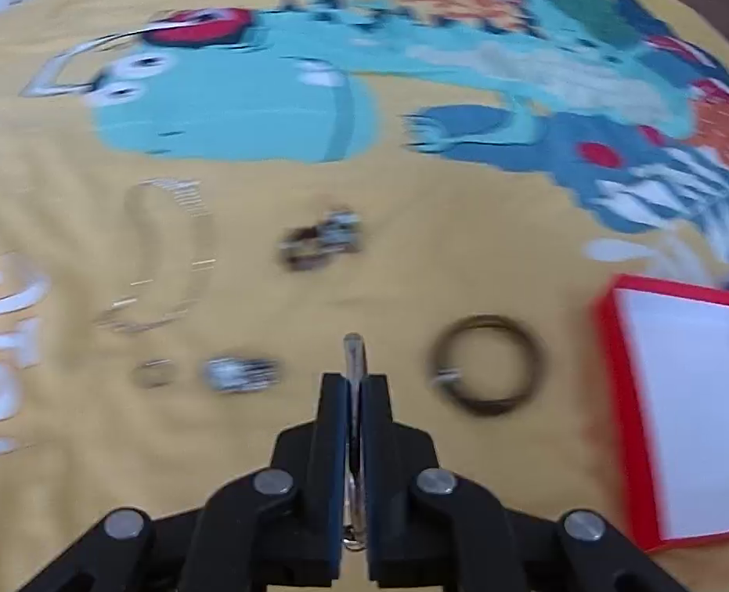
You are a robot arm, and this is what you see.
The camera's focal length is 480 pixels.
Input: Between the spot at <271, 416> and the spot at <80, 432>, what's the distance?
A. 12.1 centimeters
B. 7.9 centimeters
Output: A
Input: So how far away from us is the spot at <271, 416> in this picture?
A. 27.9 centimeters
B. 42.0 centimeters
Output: A
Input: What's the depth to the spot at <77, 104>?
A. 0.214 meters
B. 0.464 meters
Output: B
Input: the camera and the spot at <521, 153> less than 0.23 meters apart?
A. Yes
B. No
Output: B
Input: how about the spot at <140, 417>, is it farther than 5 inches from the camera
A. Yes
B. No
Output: A
